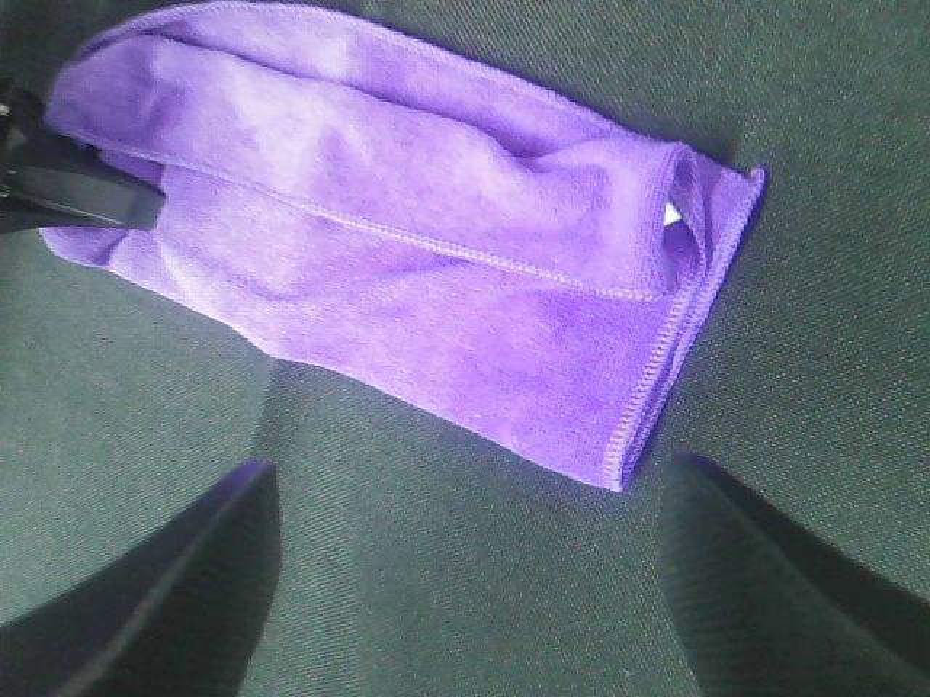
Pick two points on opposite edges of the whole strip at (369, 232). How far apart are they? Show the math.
Real size ≈ 13.5 cm
Opposite edges: (317, 365), (442, 51)
Size in pixels = √((442 − 317)² + (365 − 51)²) = 338 px
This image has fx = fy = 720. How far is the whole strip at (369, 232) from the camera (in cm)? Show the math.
Depth = focal length × real size ÷ size in pixels = 720 × 13.5 ÷ 338 = 28.8 cm
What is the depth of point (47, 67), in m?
0.364
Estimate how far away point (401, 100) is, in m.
0.285
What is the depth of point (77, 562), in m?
0.383
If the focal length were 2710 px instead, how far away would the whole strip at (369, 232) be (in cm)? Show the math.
Depth = focal length × real size ÷ size in pixels = 2710 × 13.5 ÷ 338 = 108.2 cm
